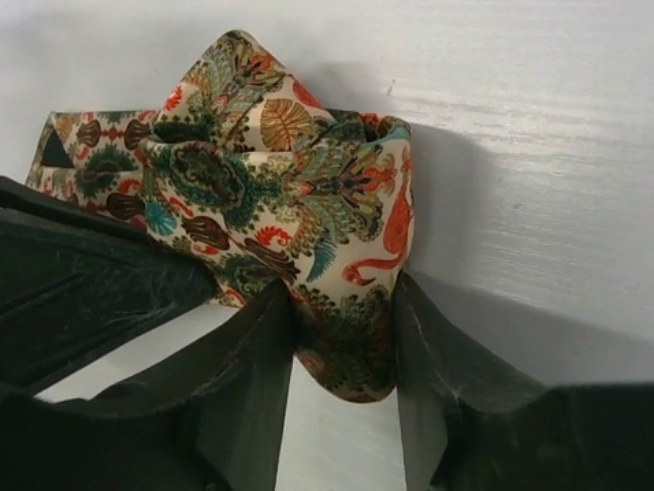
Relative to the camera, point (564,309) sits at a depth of 127 millimetres.
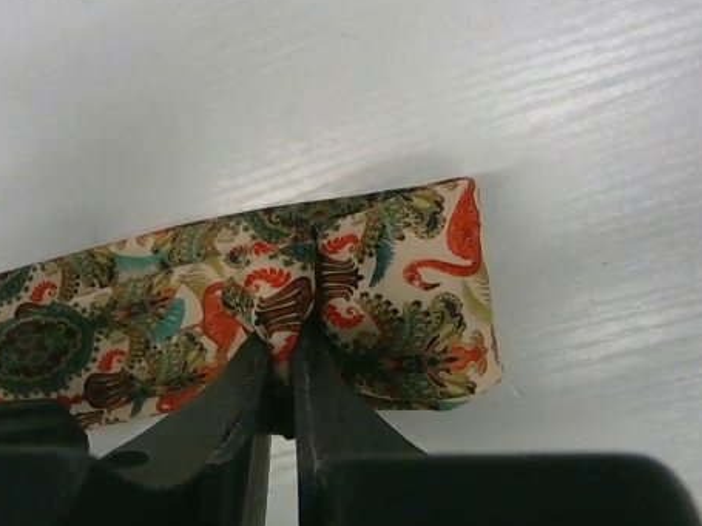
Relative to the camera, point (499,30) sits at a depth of 148 millimetres.
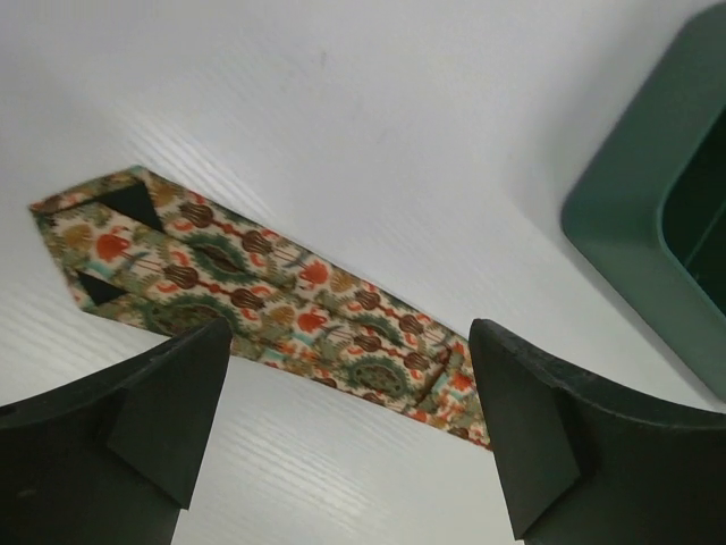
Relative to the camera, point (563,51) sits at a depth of 308 millimetres.
